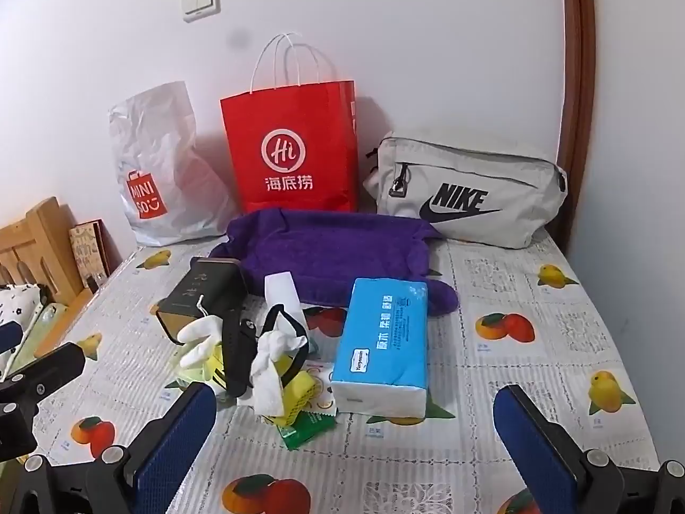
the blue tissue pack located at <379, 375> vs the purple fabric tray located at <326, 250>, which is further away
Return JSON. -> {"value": "purple fabric tray"}
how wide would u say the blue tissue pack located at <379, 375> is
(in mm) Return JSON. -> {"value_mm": 86}
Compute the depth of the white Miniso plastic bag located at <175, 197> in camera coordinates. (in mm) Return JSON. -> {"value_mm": 526}
